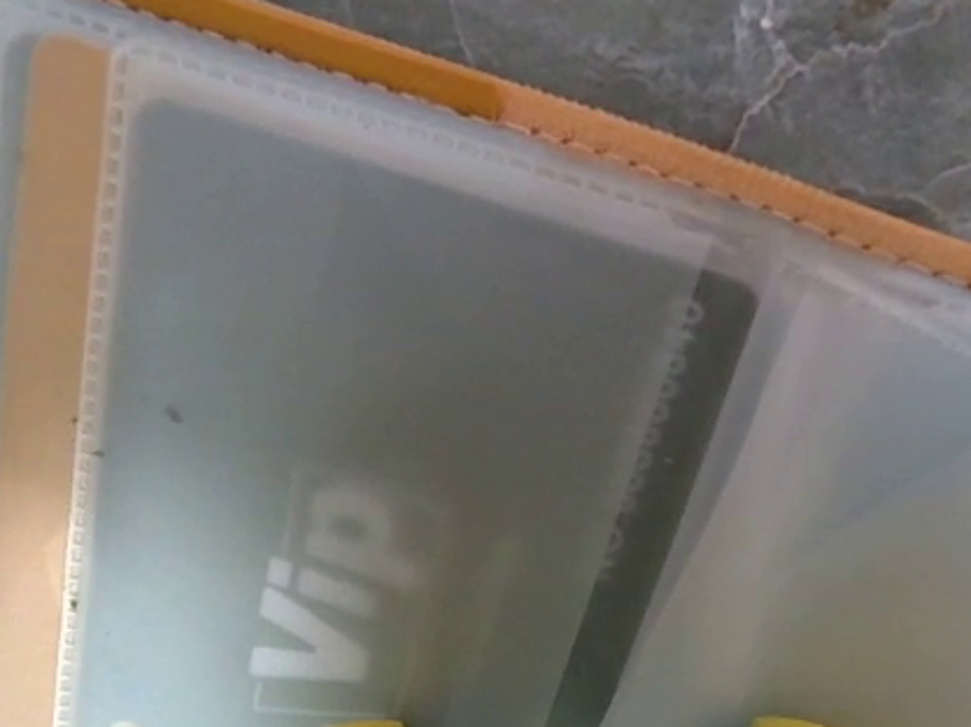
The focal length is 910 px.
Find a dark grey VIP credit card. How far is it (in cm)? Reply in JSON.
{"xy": [413, 408], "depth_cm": 8.2}
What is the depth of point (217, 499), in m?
0.088
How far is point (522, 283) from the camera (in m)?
0.077
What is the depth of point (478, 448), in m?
0.082
